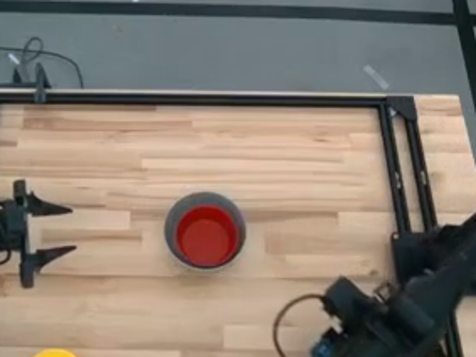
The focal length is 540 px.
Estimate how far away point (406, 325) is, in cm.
67.5
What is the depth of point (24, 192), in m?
0.915
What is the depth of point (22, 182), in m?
0.921
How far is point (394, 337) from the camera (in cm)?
70.4
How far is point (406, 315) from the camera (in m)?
0.672
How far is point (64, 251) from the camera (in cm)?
91.5
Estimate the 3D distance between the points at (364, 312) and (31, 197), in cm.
57.5
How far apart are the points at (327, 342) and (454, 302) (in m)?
0.221
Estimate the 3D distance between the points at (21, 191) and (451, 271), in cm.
66.4
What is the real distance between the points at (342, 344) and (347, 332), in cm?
2.0
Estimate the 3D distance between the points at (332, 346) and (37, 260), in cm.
48.7
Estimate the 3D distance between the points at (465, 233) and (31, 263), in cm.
69.4
